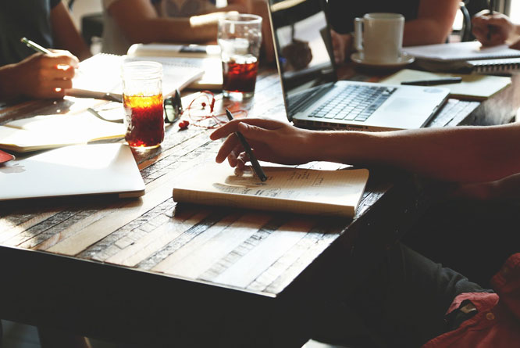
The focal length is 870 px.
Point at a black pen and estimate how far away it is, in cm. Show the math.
Position in the image: (248, 152)
Edge pixels: (226, 109), (264, 181)
Span in the image = sqrt((264 - 226)^2 + (181 - 109)^2) = 81 px
True span: about 11.2 cm
Distance from the camera = focal length * true span / span in the image = 870 * 11.2 / 81 = 120.3 cm
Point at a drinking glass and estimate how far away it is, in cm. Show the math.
Position in the image: (143, 104)
Edge pixels: (140, 61), (145, 148)
Span in the image = sqrt((145 - 140)^2 + (148 - 61)^2) = 87 px
True span: about 13.5 cm
Distance from the camera = focal length * true span / span in the image = 870 * 13.5 / 87 = 135.0 cm
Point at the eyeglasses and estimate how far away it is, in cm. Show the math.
Position in the image: (167, 105)
Edge pixels: (89, 112), (182, 106)
Span in the image = sqrt((182 - 89)^2 + (112 - 106)^2) = 93 px
True span: about 15.9 cm
Distance from the camera = focal length * true span / span in the image = 870 * 15.9 / 93 = 148.7 cm
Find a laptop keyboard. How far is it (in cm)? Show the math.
Position in the image: (354, 102)
Edge pixels: (309, 116), (396, 88)
Span in the image = sqrt((396 - 309)^2 + (116 - 88)^2) = 91 px
True span: about 16.4 cm
Distance from the camera = focal length * true span / span in the image = 870 * 16.4 / 91 = 156.8 cm
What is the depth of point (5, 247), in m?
1.045
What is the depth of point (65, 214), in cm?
111.6
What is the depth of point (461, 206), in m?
1.614
